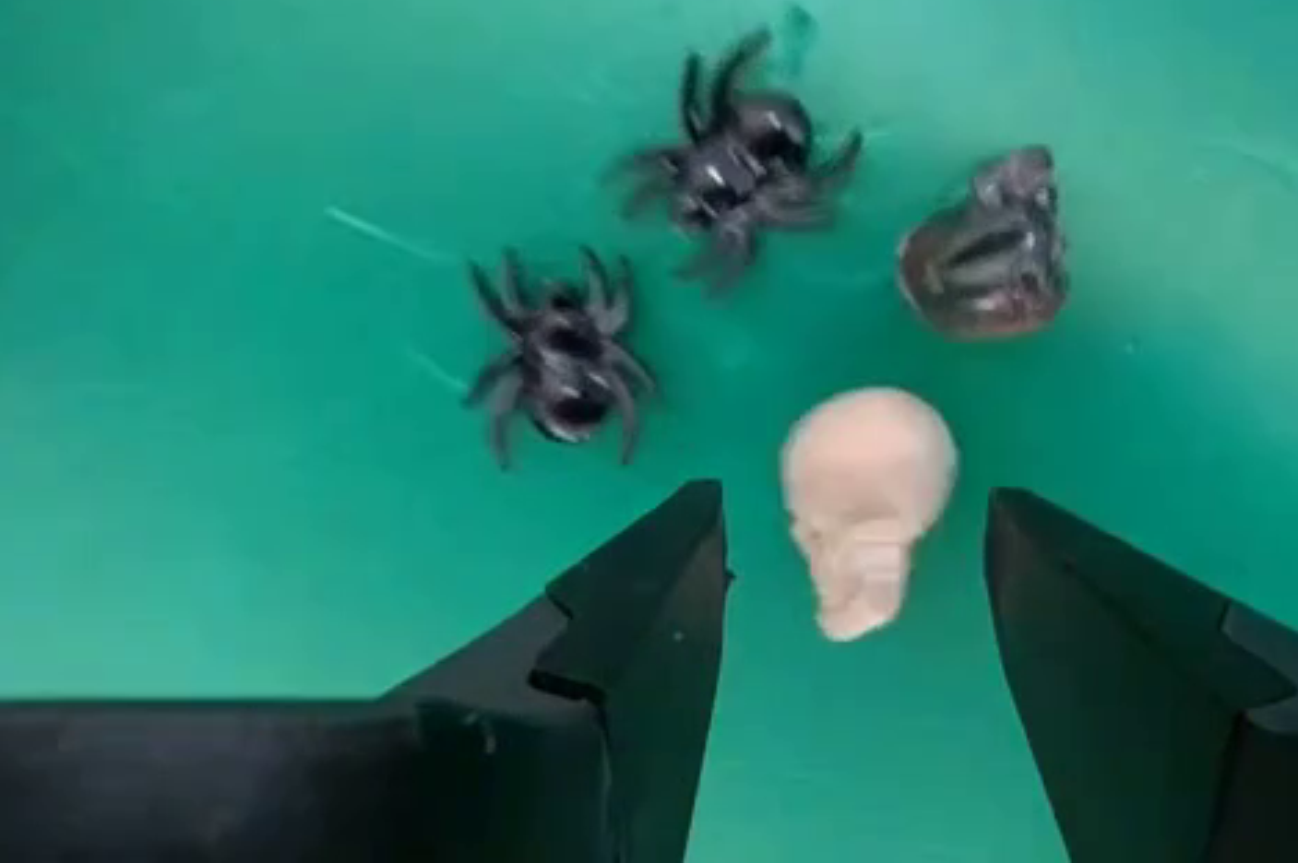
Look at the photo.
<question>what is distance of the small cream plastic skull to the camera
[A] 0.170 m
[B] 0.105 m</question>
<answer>[B] 0.105 m</answer>
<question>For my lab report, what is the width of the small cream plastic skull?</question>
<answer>0.018 m</answer>
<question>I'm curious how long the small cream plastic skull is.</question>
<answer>0.030 m</answer>
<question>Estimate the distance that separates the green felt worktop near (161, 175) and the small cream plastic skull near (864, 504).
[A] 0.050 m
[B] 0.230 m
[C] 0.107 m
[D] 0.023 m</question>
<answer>[C] 0.107 m</answer>
